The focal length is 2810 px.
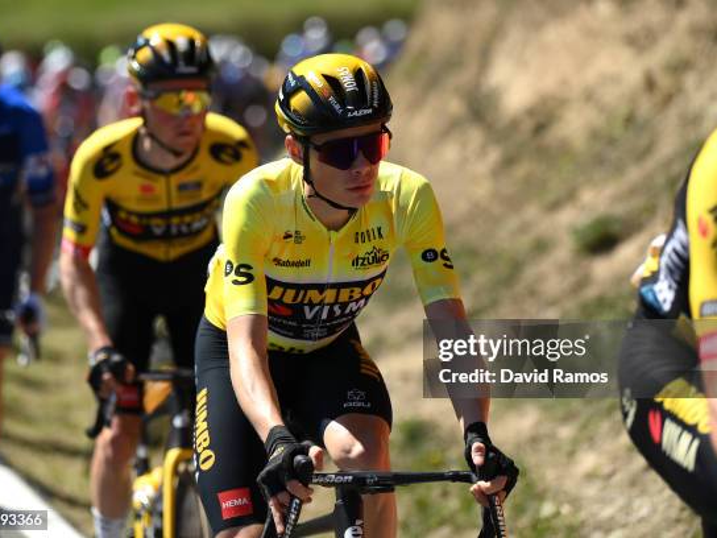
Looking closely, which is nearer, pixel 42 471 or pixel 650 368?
pixel 650 368

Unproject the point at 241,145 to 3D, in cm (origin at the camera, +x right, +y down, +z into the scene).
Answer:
(-59, -62, 1422)

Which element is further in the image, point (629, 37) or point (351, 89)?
point (629, 37)

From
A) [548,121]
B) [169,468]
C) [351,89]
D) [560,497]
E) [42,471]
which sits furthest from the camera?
[548,121]

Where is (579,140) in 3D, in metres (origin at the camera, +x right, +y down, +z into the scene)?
(1.79, -1.04, 22.72)

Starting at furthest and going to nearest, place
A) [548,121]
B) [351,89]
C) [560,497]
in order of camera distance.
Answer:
[548,121] → [560,497] → [351,89]

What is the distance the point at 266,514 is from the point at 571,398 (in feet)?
22.9

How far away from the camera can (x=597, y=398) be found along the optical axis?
1602 cm

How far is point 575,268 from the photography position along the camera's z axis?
63.7 ft

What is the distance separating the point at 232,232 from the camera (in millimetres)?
9921

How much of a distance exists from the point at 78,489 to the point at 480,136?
7793 mm

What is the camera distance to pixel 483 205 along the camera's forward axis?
23862 mm

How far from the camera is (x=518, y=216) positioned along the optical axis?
22.5 m

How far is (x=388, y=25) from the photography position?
7300 centimetres

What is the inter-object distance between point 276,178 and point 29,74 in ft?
152

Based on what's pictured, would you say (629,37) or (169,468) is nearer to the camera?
(169,468)

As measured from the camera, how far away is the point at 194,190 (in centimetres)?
1415

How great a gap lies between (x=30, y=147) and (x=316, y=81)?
22.2 feet

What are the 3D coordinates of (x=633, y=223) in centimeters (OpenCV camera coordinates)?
(187, -31, 1913)

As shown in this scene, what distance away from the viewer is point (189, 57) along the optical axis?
1390 cm

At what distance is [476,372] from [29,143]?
6.87 m

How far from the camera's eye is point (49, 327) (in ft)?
97.7

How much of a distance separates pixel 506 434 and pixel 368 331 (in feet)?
20.3
